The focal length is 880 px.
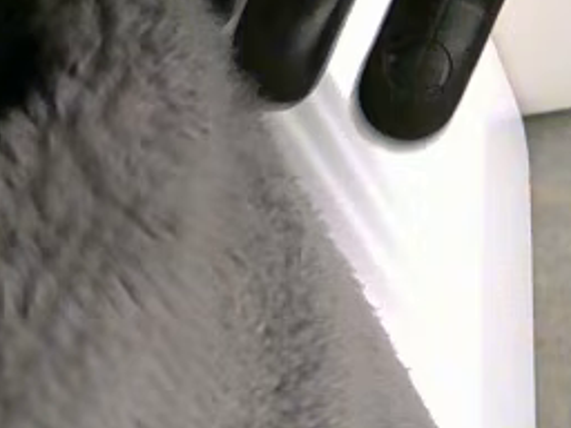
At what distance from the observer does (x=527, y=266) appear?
0.77 metres

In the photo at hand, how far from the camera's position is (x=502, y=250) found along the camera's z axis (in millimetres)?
699

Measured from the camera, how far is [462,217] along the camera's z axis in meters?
0.61

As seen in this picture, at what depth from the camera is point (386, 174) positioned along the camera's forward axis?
49.0cm

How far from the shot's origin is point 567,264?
2.569 ft

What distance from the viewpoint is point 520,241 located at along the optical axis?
759 millimetres
